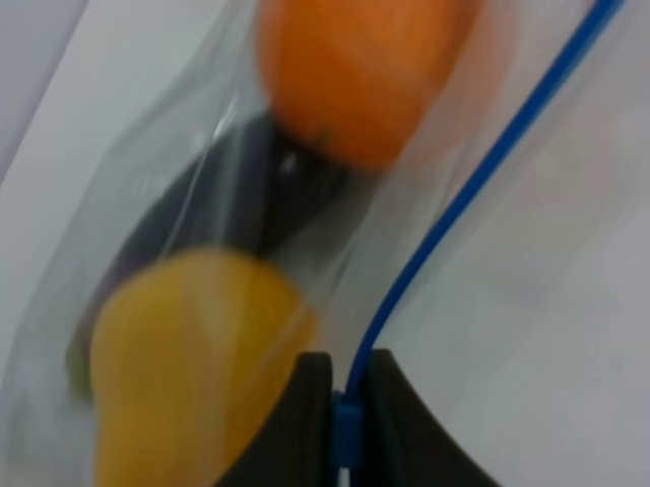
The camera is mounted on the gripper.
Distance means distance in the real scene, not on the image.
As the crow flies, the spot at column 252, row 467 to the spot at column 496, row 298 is 14 cm.
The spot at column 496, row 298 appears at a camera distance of 21 cm.
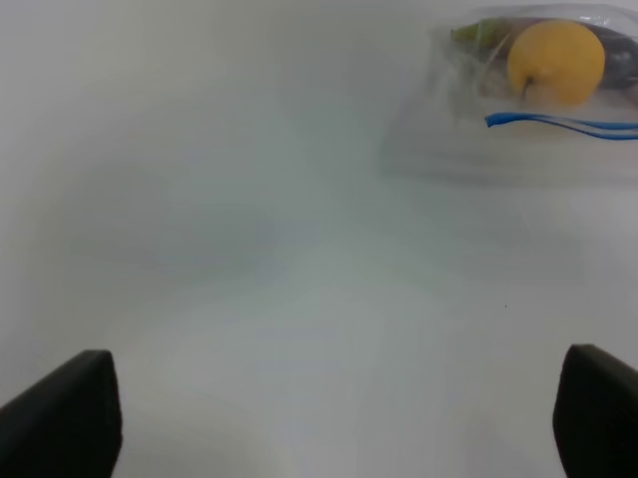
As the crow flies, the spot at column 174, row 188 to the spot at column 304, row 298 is 15 cm.
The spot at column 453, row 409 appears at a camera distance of 39 cm.
